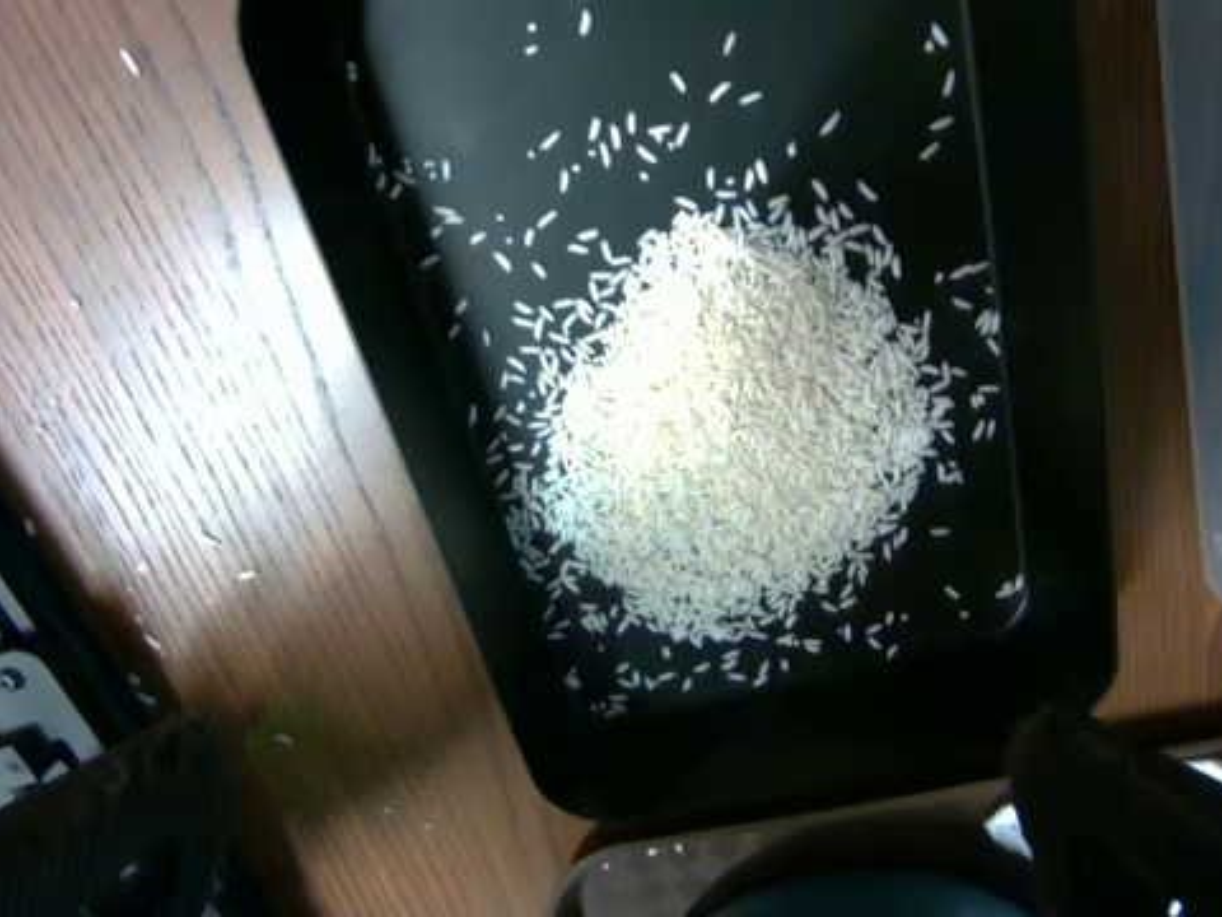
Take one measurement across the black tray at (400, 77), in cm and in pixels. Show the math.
True span: about 20.0 cm
Opposite edges: (388, 413), (1097, 374)
Span in pixels = sqrt((1097 - 388)^2 + (413 - 374)^2) = 710 px
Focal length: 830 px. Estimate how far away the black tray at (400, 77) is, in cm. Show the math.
Distance = focal length * true span / span in pixels = 830 * 20.0 / 710 = 23.4 cm
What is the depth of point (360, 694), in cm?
31.4
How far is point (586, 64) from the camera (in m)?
0.224
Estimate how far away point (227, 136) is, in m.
0.236
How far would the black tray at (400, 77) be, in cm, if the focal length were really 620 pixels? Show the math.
Distance = focal length * true span / span in pixels = 620 * 20.0 / 710 = 17.5 cm
